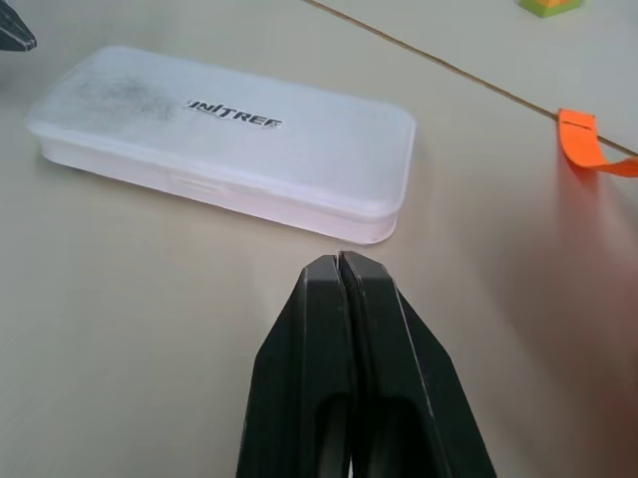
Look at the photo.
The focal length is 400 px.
How far does the spot at pixel column 305, row 180 lie from the point of view of this shot?
Answer: The camera depth at the spot at pixel column 305, row 180 is 6.0 in.
How far does the spot at pixel column 342, row 222 lie from the point of view of this shot?
Answer: The camera depth at the spot at pixel column 342, row 222 is 6.2 in.
How far does the spot at pixel column 448, row 71 lie from the point of view of this shot?
Answer: The camera depth at the spot at pixel column 448, row 71 is 9.9 in.
How far does the spot at pixel column 258, row 356 lie from the point of view of this shot?
Answer: The camera depth at the spot at pixel column 258, row 356 is 2.5 in.
How far does the spot at pixel column 120, row 190 lie from the point of view of this shot?
Answer: The camera depth at the spot at pixel column 120, row 190 is 6.9 in.
How far does the spot at pixel column 74, row 127 lie from the point of view of this shot?
Answer: The camera depth at the spot at pixel column 74, row 127 is 6.3 in.
What depth does the camera see the spot at pixel column 155, row 133 at?
Answer: The depth of the spot at pixel column 155, row 133 is 6.4 in.
